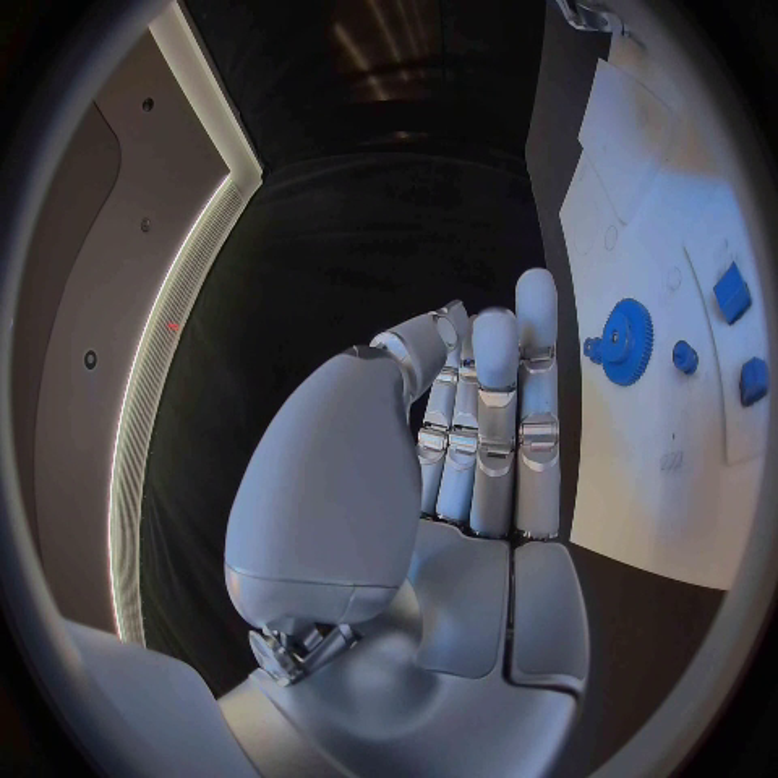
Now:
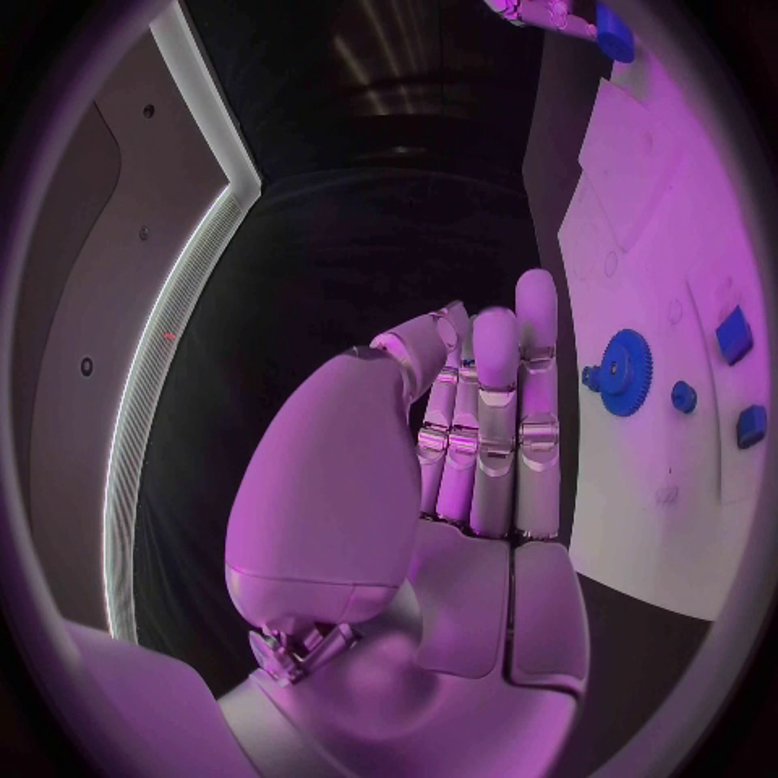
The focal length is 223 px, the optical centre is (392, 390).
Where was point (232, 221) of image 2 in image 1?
[233, 211]
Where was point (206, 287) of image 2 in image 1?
[209, 277]
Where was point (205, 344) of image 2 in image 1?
[208, 333]
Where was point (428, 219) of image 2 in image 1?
[431, 203]
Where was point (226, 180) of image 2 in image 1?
[226, 169]
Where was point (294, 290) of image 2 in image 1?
[297, 276]
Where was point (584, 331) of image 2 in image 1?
[585, 305]
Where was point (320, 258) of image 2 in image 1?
[322, 244]
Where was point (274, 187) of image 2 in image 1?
[275, 175]
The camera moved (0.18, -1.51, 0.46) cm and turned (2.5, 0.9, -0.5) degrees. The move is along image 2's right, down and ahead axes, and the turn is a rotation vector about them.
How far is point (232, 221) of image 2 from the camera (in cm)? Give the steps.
In image 1: (233, 211)
Lens distortion: too large to triangulate
Depth by eye ≈ 106.0 cm
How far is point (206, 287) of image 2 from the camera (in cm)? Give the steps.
In image 1: (209, 277)
Lens distortion: too large to triangulate
Depth by eye ≈ 97.0 cm
